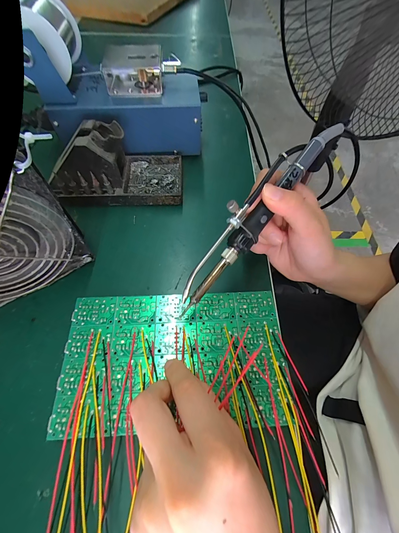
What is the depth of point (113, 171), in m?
0.23
